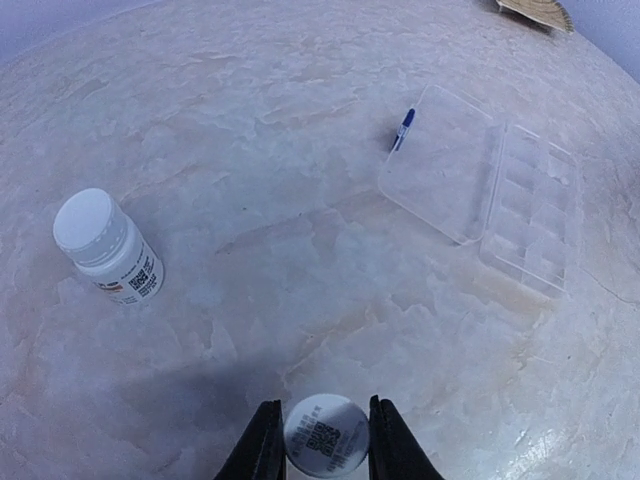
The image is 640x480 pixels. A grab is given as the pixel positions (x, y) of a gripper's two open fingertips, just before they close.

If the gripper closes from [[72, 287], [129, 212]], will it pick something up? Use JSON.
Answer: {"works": true}

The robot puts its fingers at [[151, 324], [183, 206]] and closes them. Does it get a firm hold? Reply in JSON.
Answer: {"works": false, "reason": "slips"}

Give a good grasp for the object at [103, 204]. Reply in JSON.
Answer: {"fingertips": [[73, 294], [157, 216]]}

